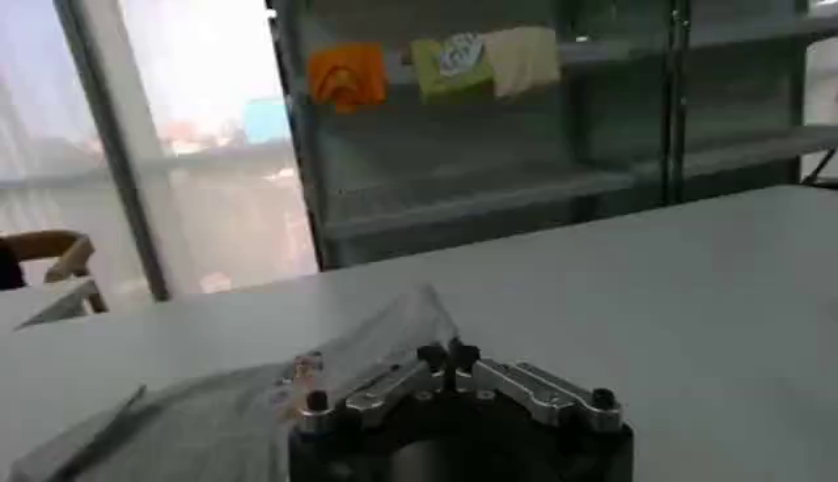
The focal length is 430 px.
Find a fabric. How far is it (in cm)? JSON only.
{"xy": [347, 79], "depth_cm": 102.2}
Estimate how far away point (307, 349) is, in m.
0.400
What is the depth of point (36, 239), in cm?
142.9
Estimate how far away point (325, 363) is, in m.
0.362
